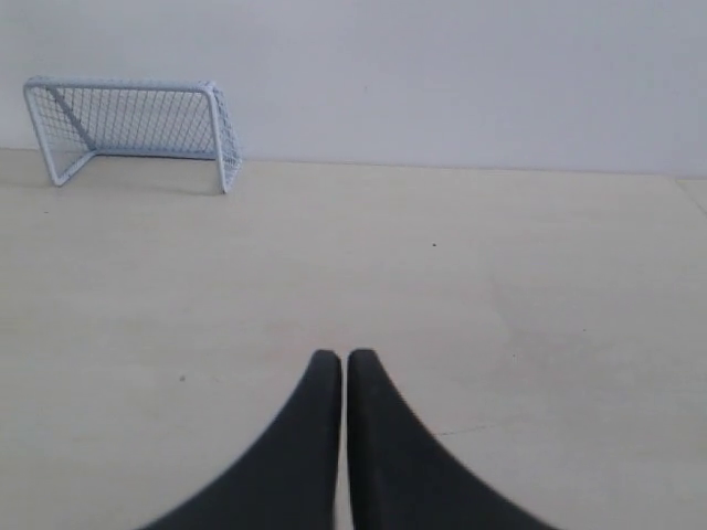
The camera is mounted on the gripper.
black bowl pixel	no black bowl in this image
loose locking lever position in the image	loose locking lever not visible
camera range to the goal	26.1 inches
